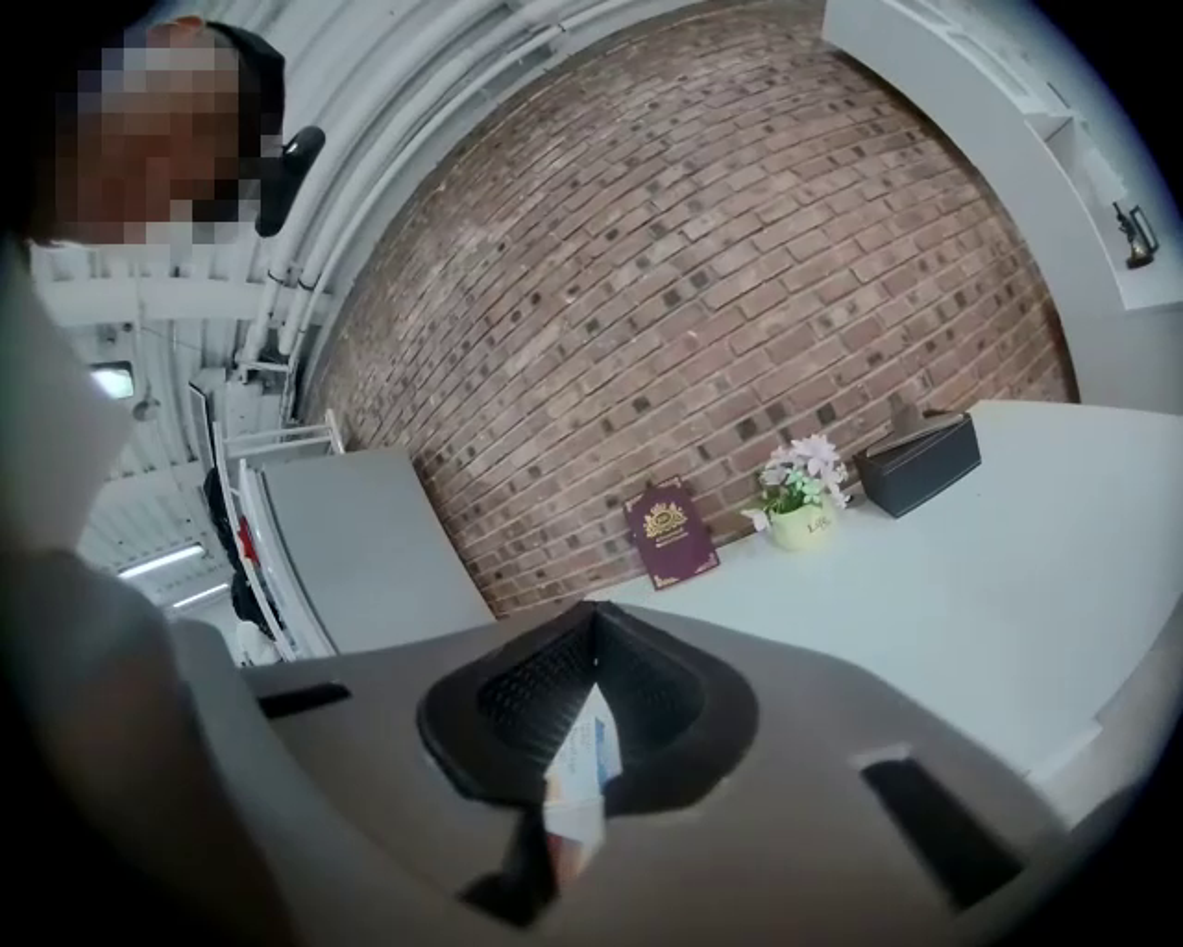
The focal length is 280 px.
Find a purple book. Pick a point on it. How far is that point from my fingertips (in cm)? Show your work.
Where the fingertips would meet: at (576, 594), depth ≈ 10.7 cm
Purple book: at (675, 548), depth ≈ 57.6 cm
Ahead = object depth - fingertip depth = 57.6 - 10.7 = 46.9 cm
Right of the fingertips ≈ 18.4 cm
Down from the fingertips ≈ 13.1 cm
Total distance = √(ahead² + right² + down²) = √(46.9² + 18.4² + 13.1²) = 52.1 cm
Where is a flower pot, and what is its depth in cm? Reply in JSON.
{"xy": [806, 528], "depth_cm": 41.4}
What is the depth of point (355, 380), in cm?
111.6
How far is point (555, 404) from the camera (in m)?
0.740
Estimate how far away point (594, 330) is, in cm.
66.4
